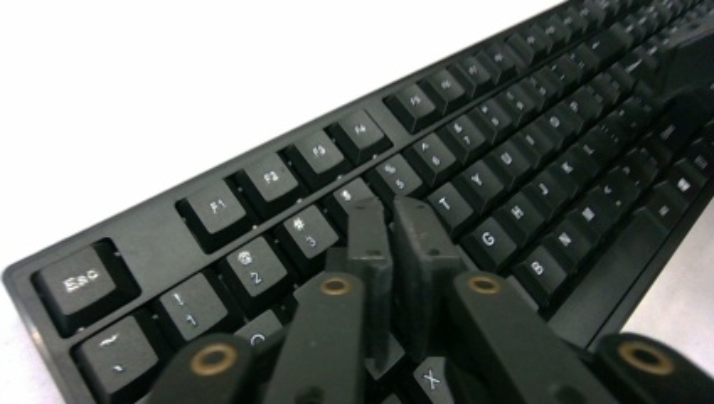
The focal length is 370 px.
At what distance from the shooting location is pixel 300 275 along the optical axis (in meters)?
0.11

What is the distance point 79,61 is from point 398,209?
142 mm

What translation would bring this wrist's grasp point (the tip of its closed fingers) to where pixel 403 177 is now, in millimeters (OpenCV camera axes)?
(7, -16, 15)

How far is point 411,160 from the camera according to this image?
0.448 ft

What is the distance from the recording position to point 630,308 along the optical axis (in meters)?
0.14

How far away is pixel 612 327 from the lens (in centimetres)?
13.3

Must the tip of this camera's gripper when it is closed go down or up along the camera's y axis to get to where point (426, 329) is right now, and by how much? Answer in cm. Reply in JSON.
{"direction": "down", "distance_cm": 1.9}

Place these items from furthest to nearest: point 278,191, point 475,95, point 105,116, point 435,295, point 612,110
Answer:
point 612,110
point 475,95
point 105,116
point 278,191
point 435,295

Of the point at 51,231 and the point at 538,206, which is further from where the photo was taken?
the point at 538,206

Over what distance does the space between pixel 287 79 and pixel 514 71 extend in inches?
4.22

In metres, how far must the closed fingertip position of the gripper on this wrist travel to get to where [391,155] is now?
0.03

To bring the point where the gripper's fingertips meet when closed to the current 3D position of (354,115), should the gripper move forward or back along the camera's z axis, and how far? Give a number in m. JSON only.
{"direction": "forward", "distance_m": 0.021}

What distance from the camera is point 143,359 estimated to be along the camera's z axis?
0.09 metres

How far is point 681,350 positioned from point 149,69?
250mm

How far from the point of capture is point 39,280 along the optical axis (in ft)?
0.30

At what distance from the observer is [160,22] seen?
0.16 meters

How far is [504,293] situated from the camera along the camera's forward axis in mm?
66

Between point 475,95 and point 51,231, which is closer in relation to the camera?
point 51,231

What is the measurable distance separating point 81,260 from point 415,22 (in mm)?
190

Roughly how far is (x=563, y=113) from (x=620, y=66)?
6.4cm

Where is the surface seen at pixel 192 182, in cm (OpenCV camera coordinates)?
(-5.0, -0.6, 11.1)

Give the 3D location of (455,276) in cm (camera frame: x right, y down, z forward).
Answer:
(1.9, 1.5, 7.2)

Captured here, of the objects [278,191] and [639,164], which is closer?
[278,191]

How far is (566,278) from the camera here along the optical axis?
5.21 inches

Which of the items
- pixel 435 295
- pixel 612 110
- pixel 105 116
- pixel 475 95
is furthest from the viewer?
pixel 612 110

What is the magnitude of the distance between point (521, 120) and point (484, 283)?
11.4 cm

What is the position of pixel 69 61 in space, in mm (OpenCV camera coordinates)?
(-112, -55, 142)
